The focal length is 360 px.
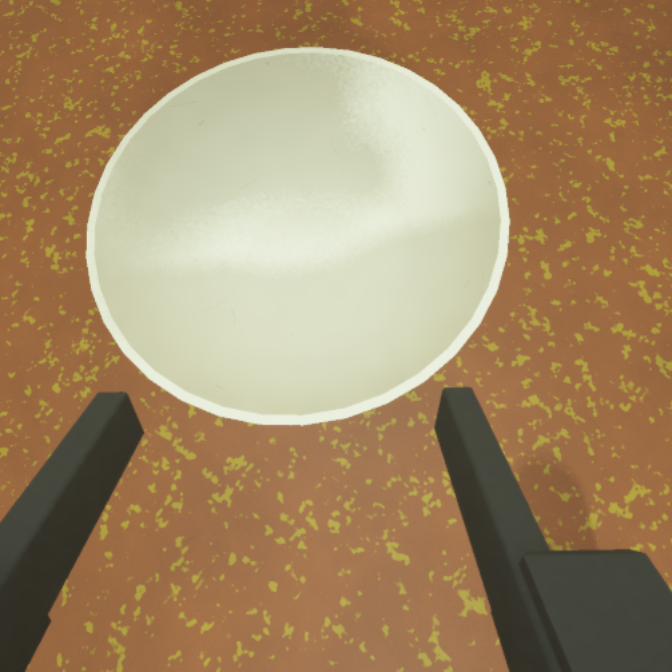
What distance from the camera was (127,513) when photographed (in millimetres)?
158

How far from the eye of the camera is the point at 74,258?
188 mm

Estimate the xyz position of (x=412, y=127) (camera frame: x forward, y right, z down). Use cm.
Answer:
(15.5, 3.4, -9.2)

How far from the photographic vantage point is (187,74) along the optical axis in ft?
0.701

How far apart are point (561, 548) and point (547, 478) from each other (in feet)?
0.085

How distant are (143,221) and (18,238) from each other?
0.098 m

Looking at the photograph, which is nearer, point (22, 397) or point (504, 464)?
point (504, 464)

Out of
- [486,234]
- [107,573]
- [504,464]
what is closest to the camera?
[504,464]

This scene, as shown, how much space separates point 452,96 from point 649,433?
19.7 cm

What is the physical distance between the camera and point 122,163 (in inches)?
5.54

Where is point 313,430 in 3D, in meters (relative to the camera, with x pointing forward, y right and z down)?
(0.163, -0.010, 0.042)

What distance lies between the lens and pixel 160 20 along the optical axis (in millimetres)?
225

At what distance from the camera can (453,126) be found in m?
0.141

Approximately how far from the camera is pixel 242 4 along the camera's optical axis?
22.5 centimetres

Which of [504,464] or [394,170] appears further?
[394,170]

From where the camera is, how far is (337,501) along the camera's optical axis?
0.156m

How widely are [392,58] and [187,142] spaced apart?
0.455 ft

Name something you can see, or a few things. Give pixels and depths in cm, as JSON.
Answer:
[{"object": "bowl", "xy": [297, 235], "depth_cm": 18.1}]
